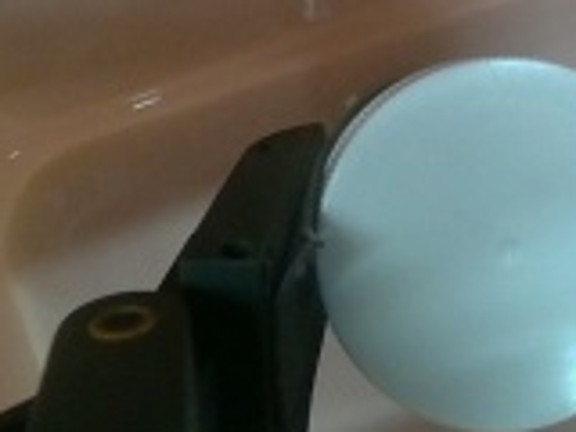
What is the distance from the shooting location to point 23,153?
0.447 ft

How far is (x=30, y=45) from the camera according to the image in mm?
134

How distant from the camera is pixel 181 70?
0.437 ft

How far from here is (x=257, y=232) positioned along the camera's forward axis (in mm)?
80

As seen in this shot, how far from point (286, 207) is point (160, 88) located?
0.058 meters

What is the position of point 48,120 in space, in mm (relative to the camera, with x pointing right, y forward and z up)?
(-39, 135, 16)

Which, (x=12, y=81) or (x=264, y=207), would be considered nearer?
(x=264, y=207)

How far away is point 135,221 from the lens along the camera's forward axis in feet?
0.450

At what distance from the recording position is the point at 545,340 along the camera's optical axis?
0.264 ft

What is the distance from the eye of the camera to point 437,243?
8.1cm

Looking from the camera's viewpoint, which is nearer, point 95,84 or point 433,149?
point 433,149

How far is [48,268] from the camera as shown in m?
0.139

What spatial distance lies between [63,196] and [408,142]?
0.074m

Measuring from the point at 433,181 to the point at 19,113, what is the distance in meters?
0.081

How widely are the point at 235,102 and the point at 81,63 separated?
2.6 centimetres

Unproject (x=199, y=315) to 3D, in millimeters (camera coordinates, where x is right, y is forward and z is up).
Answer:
(-8, 76, -9)

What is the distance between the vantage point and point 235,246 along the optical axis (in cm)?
7.8

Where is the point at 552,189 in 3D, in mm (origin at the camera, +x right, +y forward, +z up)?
(28, 80, 3)
